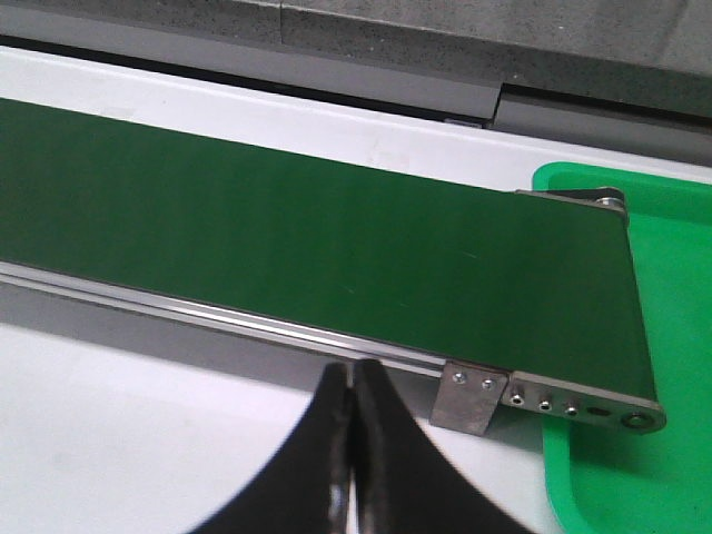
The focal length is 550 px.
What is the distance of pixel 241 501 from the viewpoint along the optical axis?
0.069 m

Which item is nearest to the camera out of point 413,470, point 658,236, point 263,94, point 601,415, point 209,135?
point 413,470

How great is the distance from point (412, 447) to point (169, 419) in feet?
0.950

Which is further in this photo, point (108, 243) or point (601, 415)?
point (108, 243)

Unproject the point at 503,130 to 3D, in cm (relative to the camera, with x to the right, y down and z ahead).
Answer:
(15.7, -12.8, 57.1)

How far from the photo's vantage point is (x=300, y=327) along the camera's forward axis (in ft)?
0.996

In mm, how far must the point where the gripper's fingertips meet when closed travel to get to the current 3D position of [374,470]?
41

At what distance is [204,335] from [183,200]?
0.092m

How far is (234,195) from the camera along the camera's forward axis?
1.218 feet

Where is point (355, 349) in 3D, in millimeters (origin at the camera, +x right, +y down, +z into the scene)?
(2, 53, 302)

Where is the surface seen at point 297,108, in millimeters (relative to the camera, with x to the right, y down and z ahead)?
(-57, -151, 568)

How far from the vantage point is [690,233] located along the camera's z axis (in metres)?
0.471

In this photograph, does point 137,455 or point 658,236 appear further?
point 658,236

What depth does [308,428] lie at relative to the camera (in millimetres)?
85

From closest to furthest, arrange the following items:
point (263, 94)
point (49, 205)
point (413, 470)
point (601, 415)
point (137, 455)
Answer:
point (413, 470)
point (601, 415)
point (137, 455)
point (49, 205)
point (263, 94)

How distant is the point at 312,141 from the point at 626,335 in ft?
1.091

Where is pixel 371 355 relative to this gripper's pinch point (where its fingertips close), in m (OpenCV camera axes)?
(0.007, 0.024, 0.187)

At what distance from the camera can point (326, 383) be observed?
0.101 m

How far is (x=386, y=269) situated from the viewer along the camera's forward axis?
334mm

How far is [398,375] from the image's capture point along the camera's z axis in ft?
1.140

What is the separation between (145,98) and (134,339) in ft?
0.970

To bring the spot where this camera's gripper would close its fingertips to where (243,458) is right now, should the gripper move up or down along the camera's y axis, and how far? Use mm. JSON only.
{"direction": "down", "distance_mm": 87}

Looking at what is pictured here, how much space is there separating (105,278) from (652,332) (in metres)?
0.369

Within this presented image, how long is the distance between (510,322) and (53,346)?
29.0cm

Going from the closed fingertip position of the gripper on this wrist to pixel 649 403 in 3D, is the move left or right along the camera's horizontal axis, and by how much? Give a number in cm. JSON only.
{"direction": "right", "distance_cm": 14.7}

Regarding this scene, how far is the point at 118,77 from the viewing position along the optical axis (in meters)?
0.582

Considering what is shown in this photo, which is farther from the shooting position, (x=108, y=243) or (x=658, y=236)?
(x=658, y=236)
